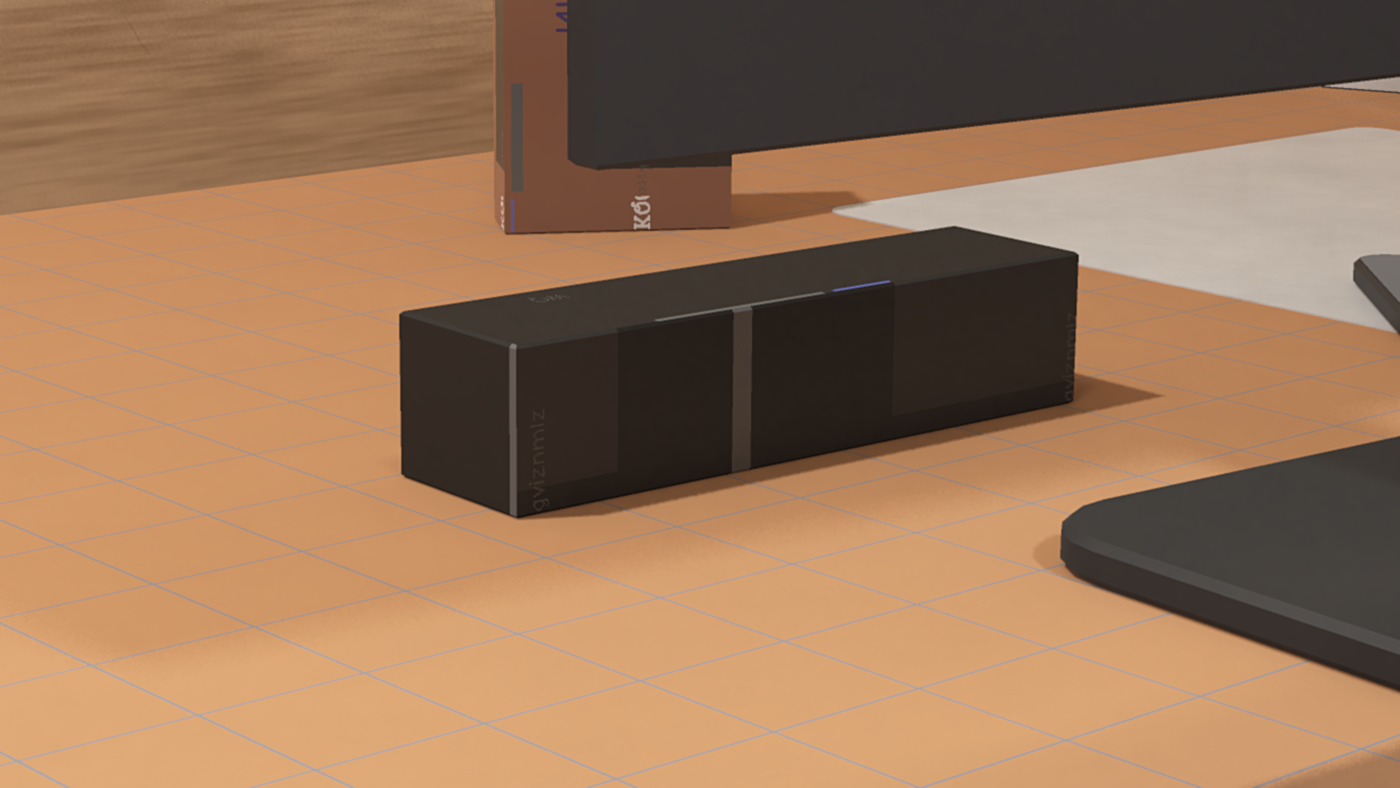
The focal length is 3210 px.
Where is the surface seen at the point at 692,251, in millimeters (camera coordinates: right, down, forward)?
(-2, -46, 1035)

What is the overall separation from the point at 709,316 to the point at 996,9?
217mm

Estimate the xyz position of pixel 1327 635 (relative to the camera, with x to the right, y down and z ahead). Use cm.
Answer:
(12.3, 4.7, 62.9)

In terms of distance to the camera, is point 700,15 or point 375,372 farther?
point 375,372

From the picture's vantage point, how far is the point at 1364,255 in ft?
3.397

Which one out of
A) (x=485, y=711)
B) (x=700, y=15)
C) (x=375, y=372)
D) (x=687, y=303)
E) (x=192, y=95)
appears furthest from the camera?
(x=192, y=95)

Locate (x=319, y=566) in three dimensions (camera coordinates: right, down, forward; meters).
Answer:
(-0.082, 0.037, 0.692)

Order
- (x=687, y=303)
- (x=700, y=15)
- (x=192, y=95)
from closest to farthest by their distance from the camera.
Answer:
(x=700, y=15) → (x=687, y=303) → (x=192, y=95)

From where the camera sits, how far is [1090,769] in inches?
22.64

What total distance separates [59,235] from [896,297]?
1.207ft

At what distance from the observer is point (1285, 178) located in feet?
3.856

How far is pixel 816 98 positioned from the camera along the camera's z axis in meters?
0.528

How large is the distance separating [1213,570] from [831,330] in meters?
0.149

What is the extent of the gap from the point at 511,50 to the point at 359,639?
1.418 feet

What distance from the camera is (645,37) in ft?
1.656

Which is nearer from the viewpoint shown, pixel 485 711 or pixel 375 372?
pixel 485 711

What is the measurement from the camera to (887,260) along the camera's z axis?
32.18 inches

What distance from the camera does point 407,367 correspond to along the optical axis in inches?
29.71

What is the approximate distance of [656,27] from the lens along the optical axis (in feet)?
1.659

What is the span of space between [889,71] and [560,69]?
0.521m

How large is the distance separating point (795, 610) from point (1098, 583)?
0.220 ft

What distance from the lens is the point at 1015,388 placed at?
0.825m
